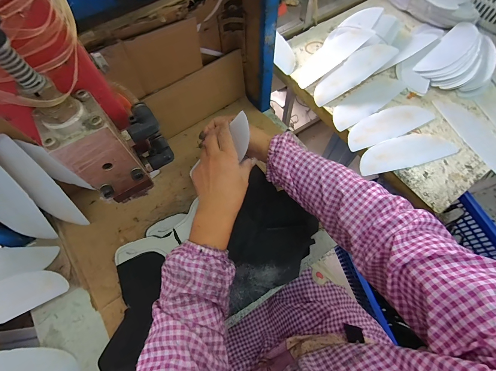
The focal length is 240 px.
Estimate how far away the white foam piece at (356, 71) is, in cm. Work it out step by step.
Edge pixels: (315, 103), (389, 45)
Real size ≈ 21.3 cm
Apparent size = √((389 - 315)² + (103 - 45)²) = 94 px
Depth = focal length × real size / apparent size = 240 × 21.3 / 94 = 54.4 cm
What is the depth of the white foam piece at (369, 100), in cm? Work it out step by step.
Edge pixels: (334, 126), (401, 81)
Real size ≈ 18.3 cm
Apparent size = √((401 - 334)² + (126 - 81)²) = 81 px
Depth = focal length × real size / apparent size = 240 × 18.3 / 81 = 54.2 cm
